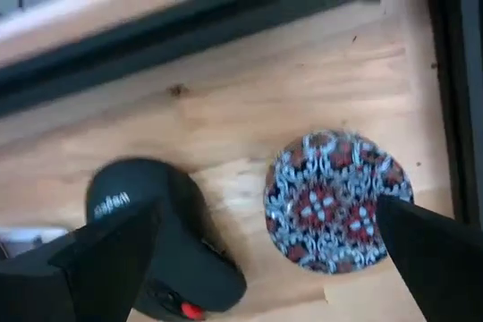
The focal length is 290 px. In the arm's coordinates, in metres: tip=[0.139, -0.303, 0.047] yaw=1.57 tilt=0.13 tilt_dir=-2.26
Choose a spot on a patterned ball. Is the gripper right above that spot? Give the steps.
Patterned ball: pixel (332, 173)
Where the gripper would land: (279, 199)
Error right in the picture ≈ 0.021 m
Error up in the picture ≈ 0.012 m
Picture right, in the arm's axes = (cos(yaw), sin(yaw)) = (cos(1.57), sin(1.57)) = (0.001, 1.000)
Picture up, in the arm's axes = (-sin(yaw), cos(yaw)) = (-1.000, 0.001)
Move = error right * picture right + error up * picture up = 0.021 * (0.001, 1.000) + 0.012 * (-1.000, 0.001) = (-0.012, 0.021) m
Target = tip + move = (0.139, -0.303) + (-0.012, 0.021) = (0.127, -0.282) m
Distance to move = sqrt((-0.012)^2 + 0.021^2) = 0.024 m
Lined up (within 0.02 m)? 0.024 >= 0.02, so no
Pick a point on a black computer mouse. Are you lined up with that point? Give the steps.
Black computer mouse: pixel (194, 283)
Where the gripper would land: (279, 199)
Error right in the picture ≈ -0.040 m
Error up in the picture ≈ -0.051 m
Picture right, in the arm's axes = (cos(yaw), sin(yaw)) = (cos(1.57), sin(1.57)) = (0.001, 1.000)
Picture up, in the arm's axes = (-sin(yaw), cos(yaw)) = (-1.000, 0.001)
Move = error right * picture right + error up * picture up = -0.040 * (0.001, 1.000) + (-0.051) * (-1.000, 0.001) = (0.051, -0.040) m
Target = tip + move = (0.139, -0.303) + (0.051, -0.040) = (0.190, -0.343) m
Distance to move = sqrt(0.051^2 + (-0.040)^2) = 0.065 m
Lined up (within 0.02 m)? 0.065 >= 0.02, so no
